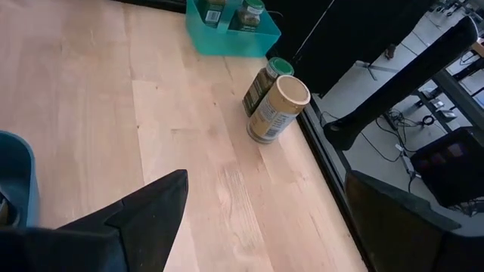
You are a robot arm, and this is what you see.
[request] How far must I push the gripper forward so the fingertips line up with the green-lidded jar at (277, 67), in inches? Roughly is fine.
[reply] 12
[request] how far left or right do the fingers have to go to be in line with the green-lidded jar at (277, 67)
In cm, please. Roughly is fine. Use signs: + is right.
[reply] 4
